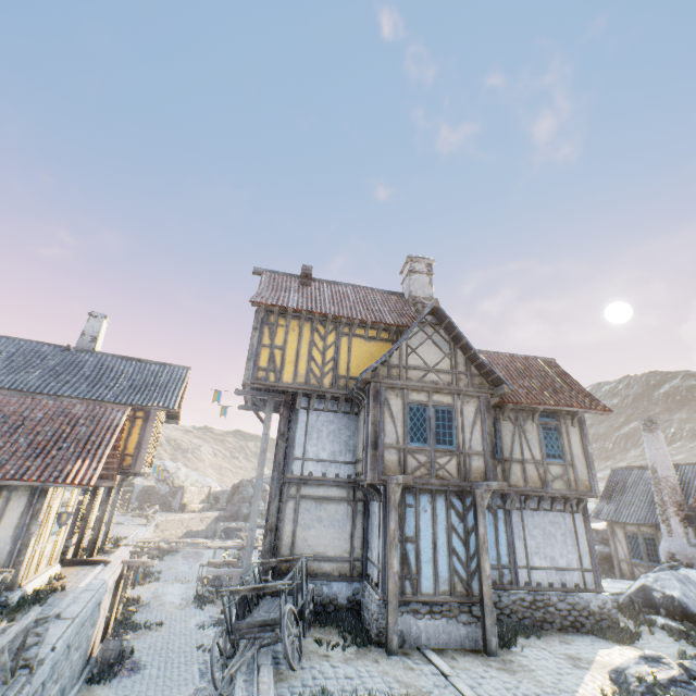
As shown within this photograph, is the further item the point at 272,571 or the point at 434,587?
the point at 272,571

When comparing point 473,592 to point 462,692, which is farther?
point 473,592

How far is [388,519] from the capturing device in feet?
31.8

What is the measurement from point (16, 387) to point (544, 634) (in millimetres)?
22428

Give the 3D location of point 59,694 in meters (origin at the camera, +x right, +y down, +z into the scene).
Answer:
(-7.89, 9.46, 9.51)

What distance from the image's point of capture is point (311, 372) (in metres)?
12.9

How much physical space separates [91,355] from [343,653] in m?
18.8

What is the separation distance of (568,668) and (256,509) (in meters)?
9.26

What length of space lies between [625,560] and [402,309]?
18.6 m

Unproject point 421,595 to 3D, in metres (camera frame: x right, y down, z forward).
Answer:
(2.01, 6.78, 9.54)

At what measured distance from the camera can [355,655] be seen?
8438 millimetres

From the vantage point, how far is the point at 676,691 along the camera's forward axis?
6527mm

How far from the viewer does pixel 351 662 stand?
8.05 m

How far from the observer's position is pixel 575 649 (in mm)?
9570

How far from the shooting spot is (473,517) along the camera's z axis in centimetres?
1022

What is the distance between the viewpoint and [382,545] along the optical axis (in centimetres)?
991

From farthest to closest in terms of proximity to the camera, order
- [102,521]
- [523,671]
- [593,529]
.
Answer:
[593,529] → [102,521] → [523,671]

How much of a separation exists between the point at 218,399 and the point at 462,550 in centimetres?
933

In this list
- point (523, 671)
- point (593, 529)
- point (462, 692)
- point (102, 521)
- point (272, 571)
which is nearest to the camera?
point (462, 692)

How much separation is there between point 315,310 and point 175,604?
20925 mm

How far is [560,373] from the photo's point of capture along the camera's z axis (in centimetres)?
1542

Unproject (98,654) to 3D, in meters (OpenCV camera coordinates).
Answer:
(-9.73, 11.93, 13.56)

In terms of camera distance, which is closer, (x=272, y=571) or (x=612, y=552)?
(x=272, y=571)
